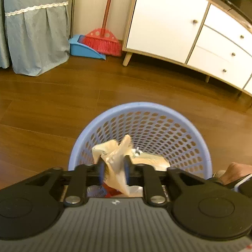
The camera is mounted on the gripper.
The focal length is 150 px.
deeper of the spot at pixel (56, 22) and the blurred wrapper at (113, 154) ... the spot at pixel (56, 22)
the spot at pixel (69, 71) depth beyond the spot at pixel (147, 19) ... 13.4 cm
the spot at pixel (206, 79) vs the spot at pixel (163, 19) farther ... the spot at pixel (206, 79)
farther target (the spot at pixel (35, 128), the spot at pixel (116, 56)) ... the spot at pixel (116, 56)
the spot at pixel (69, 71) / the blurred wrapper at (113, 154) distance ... 69.2 cm
